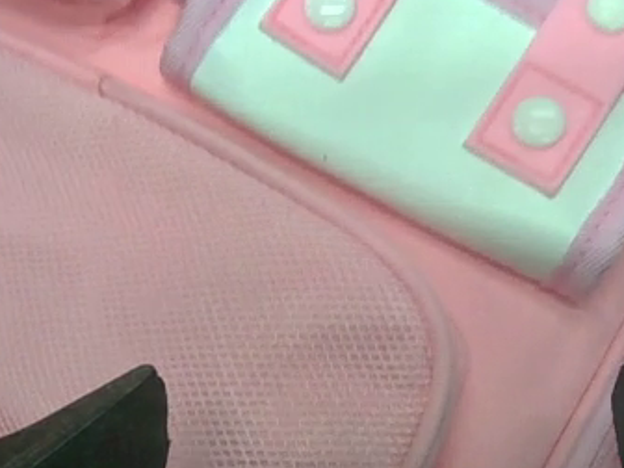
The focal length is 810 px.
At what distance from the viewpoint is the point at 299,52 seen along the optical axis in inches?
7.56

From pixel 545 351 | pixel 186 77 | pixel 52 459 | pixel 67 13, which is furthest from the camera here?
pixel 67 13

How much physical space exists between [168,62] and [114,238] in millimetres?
44

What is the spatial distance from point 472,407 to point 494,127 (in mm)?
63

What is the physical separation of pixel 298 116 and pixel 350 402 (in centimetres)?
6.7

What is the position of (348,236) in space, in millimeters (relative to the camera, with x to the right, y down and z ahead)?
(9, 1, 179)

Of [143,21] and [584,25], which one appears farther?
[143,21]

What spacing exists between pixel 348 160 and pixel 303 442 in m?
0.064

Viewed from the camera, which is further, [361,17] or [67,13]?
[67,13]

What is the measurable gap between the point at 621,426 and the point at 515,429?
0.119 ft

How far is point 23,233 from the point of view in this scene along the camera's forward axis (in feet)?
0.668

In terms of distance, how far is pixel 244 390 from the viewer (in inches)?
6.98

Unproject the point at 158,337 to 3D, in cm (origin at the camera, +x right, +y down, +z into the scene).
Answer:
(-3.4, 2.4, 18.7)

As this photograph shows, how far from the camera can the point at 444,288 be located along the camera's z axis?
0.179m

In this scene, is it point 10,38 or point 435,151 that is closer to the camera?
point 435,151

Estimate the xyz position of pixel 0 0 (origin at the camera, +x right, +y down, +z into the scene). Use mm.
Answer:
(-81, -61, 226)

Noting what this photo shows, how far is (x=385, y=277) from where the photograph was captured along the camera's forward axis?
0.570 ft

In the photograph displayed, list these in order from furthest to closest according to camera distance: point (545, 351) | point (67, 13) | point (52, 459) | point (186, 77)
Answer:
1. point (67, 13)
2. point (186, 77)
3. point (545, 351)
4. point (52, 459)

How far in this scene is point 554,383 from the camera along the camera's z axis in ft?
0.565

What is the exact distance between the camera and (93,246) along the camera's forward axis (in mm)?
197

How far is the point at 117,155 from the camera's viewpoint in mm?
201

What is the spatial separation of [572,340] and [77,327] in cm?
11.4

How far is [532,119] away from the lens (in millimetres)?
177
